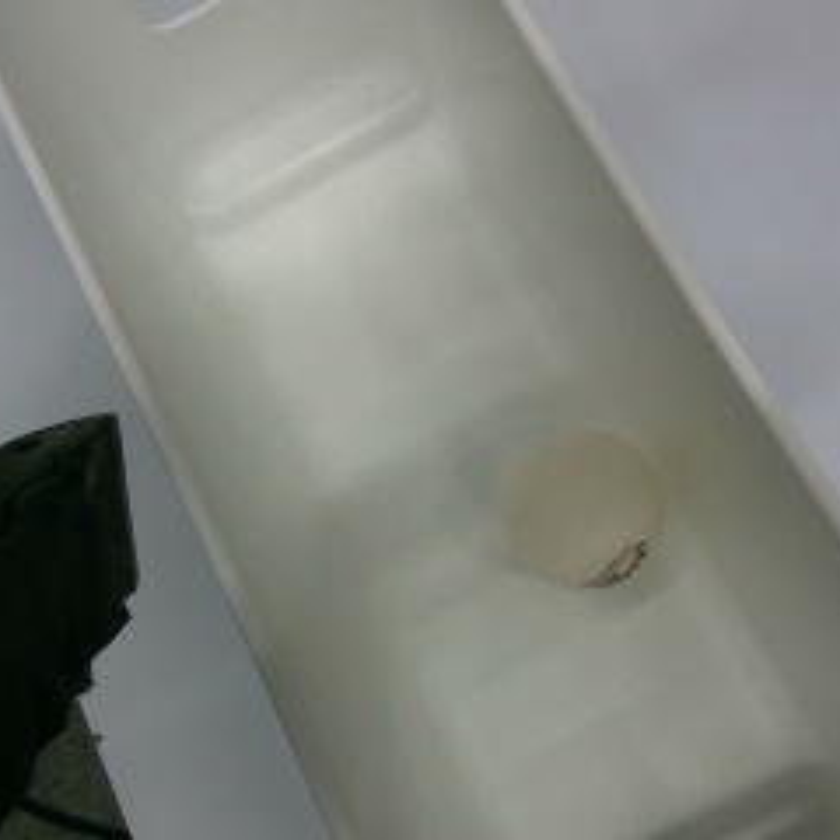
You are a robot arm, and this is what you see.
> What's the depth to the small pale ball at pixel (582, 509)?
8.2 inches
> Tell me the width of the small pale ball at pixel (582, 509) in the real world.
1.7 inches
